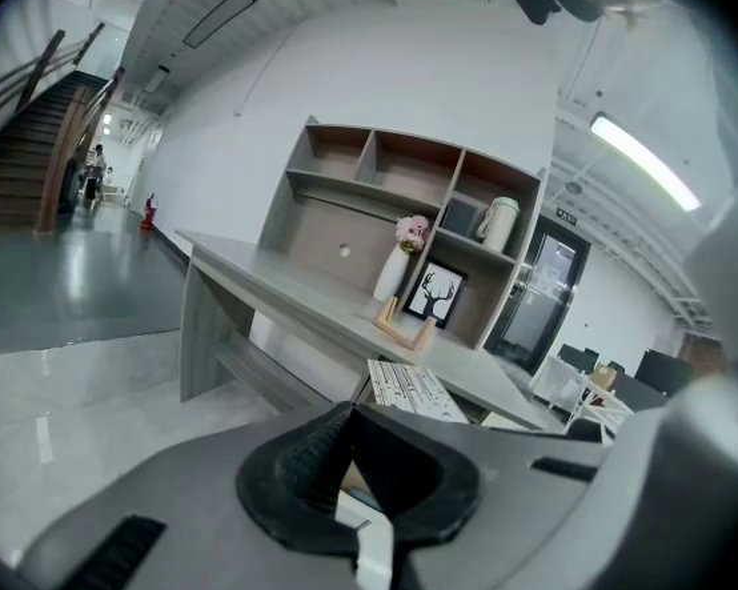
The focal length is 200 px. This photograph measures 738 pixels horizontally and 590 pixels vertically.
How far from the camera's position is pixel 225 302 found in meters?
0.669

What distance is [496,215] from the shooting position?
560 mm

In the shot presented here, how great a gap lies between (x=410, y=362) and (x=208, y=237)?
0.680 metres

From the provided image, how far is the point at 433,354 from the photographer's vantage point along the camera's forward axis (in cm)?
35.3

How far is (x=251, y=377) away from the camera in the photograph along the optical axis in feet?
2.081

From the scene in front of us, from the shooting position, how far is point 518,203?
592 mm

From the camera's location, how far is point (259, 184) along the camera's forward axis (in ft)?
3.221

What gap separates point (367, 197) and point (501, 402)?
734 mm

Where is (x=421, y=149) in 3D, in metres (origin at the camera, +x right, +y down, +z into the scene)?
(0.191, -0.505, 0.614)

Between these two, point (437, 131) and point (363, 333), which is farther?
point (437, 131)

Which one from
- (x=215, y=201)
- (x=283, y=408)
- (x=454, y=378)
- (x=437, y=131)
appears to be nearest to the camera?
(x=454, y=378)

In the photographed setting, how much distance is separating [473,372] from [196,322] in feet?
2.790

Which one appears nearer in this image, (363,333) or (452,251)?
(363,333)

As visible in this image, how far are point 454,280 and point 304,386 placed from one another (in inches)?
25.94

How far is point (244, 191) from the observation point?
1023mm

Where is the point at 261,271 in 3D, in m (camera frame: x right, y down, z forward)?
(-0.233, -0.055, 0.401)

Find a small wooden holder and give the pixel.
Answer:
(402, 328)

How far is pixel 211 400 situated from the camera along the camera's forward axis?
0.681 meters
